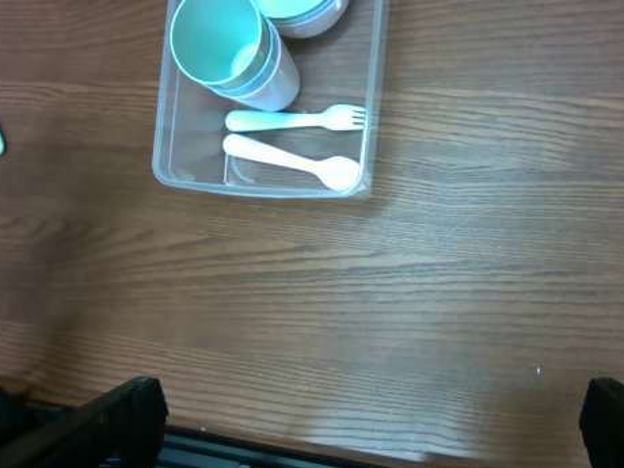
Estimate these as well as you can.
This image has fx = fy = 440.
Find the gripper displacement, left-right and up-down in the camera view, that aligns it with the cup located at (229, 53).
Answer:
12.3 cm to the left and 6.2 cm up
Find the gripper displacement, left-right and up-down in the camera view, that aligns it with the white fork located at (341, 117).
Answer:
2.7 cm to the left and 0.5 cm up
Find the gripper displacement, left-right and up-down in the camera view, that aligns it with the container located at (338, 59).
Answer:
3.1 cm to the left and 5.5 cm up
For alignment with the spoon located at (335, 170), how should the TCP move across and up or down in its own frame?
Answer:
3.2 cm to the left and 4.2 cm down
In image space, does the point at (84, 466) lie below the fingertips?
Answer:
Yes
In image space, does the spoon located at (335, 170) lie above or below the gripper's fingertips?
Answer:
Above
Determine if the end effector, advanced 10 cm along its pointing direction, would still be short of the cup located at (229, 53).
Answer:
Yes
